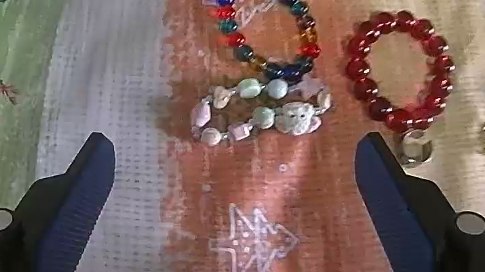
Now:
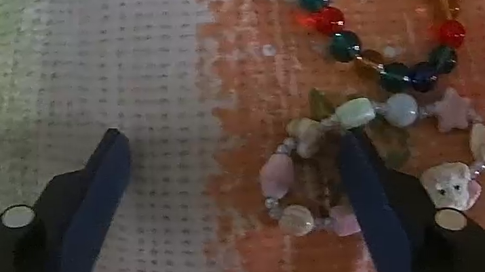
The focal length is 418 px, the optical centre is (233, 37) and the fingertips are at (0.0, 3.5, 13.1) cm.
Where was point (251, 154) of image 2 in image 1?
[187, 106]
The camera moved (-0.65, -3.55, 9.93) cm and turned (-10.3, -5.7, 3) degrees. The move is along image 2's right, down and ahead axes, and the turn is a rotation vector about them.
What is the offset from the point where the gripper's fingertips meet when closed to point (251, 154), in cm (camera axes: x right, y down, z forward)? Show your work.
In image 1: (187, 106)
Lens distortion: small
Corrected for the turn = (187, 106) rotated by (10.3, 5.7, -3) degrees = (231, 31)
Parallax in y = 31 − 154 = -123 px
Pixels from centre = 31 − 37 = -6 px
Depth = (focal length × move down − pixels from centre × move ahead) / parallax = (418 × (-3.55) − (-6) × 9.93) / (-123) = (-1483.9 − (-59.58)) / (-123) = -1424.32 / (-123) = 11.6 cm
Right of the camera = (x − centre x) × depth / focal length = (251 − 233) × 11.6 / 418 = 0.5 cm
Down from the camera = (y − centre y) × depth / focal length = (154 − 37) × 11.6 / 418 = 3.2 cm
From the fingertips = (right, down, depth) − fingertips = (0.5, 3.2, 11.6) − (0.0, 3.5, 13.1) = (0.5, -0.3, -1.5) cm
Between the fingers? yes
